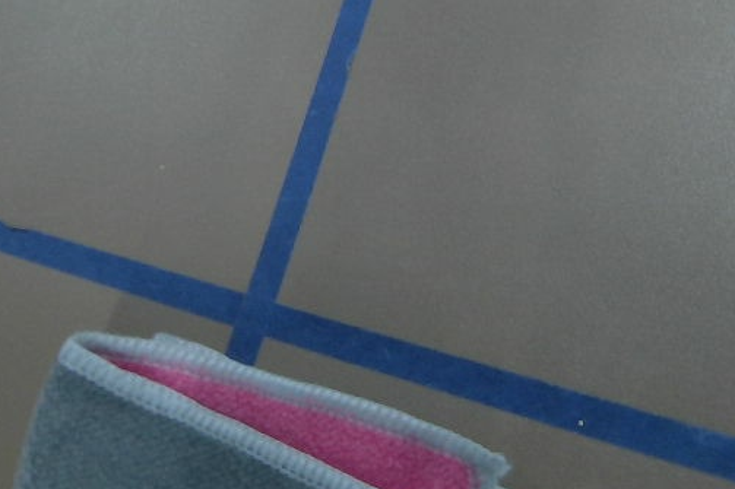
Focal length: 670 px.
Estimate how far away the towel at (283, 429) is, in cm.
17.8
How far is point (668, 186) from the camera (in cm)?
18.6
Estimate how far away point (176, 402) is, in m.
0.173
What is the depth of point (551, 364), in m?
0.178
